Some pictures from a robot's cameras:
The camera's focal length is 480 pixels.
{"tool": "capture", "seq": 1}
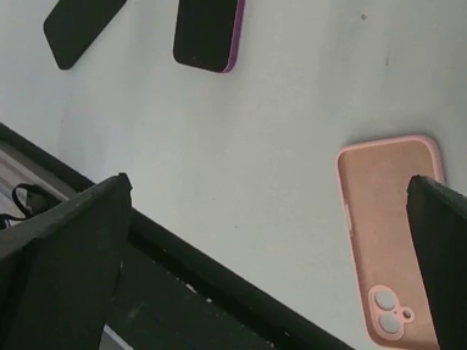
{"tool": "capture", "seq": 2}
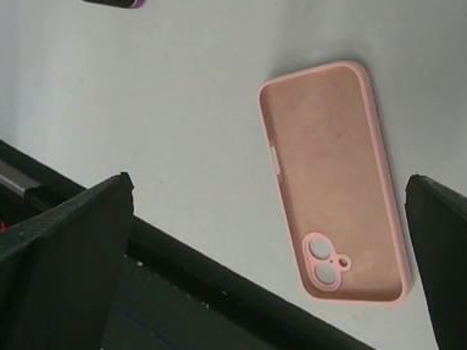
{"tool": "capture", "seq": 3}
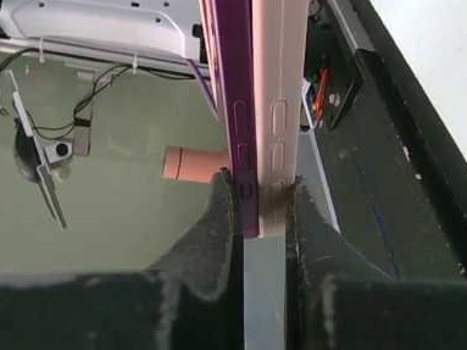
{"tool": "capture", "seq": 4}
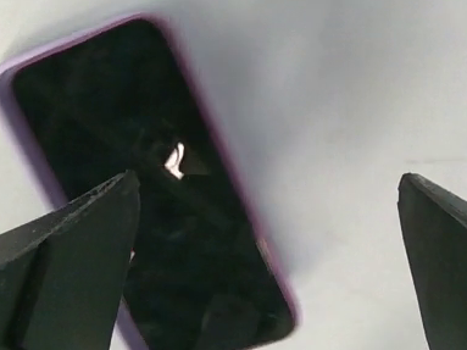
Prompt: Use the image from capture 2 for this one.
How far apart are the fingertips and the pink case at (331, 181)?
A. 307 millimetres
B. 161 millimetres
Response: B

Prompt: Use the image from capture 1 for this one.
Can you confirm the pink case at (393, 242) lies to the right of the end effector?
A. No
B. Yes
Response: B

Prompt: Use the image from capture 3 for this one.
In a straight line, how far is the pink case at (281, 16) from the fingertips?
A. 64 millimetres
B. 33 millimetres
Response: A

